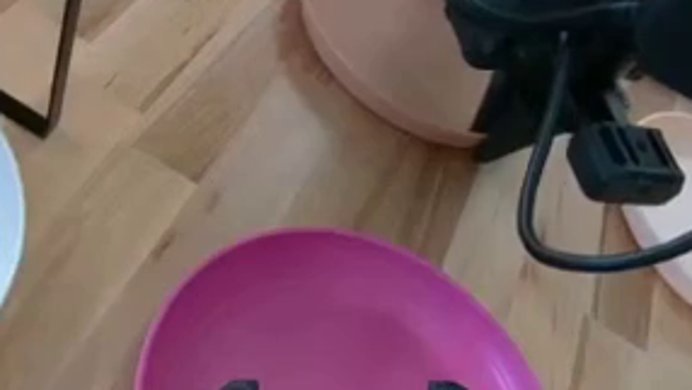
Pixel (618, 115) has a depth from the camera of 41 cm.
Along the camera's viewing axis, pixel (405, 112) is 48 cm out.
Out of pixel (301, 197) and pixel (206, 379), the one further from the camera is pixel (301, 197).
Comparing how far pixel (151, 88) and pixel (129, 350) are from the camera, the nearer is pixel (129, 350).
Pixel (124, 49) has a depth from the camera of 43 cm.
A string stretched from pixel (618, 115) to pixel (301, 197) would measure 16 cm.
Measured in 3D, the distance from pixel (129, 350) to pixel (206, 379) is 3 cm.
